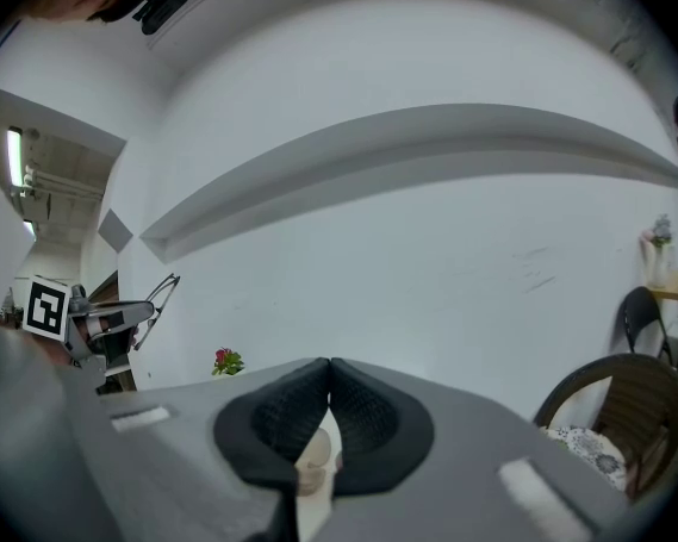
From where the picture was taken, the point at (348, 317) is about 0.54 meters away.
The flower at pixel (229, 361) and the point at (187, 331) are 0.44 meters apart.
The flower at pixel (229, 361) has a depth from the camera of 0.53 meters.
